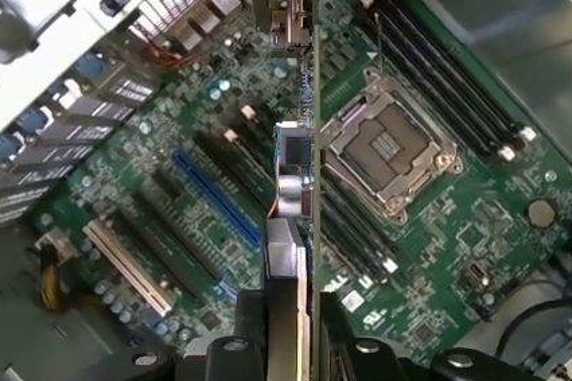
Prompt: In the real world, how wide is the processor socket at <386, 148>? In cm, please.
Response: 8

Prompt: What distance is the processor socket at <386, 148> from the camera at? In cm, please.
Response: 39

